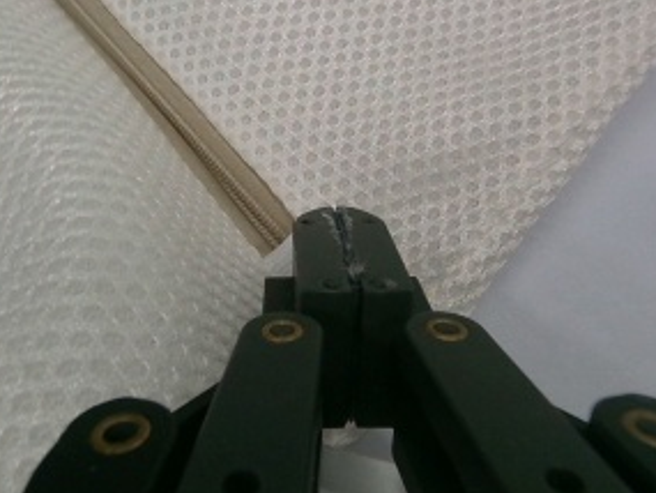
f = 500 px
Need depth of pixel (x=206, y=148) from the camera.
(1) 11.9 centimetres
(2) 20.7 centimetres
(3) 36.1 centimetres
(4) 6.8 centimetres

1

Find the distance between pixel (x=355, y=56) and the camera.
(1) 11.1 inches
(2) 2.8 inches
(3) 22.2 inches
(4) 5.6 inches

4

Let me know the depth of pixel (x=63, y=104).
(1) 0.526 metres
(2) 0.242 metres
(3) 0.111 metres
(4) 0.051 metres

3

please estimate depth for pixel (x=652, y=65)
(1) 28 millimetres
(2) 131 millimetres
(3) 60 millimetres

2

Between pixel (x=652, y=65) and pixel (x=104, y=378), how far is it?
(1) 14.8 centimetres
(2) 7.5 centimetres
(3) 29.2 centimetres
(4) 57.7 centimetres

1

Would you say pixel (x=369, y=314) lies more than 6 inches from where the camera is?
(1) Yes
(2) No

2

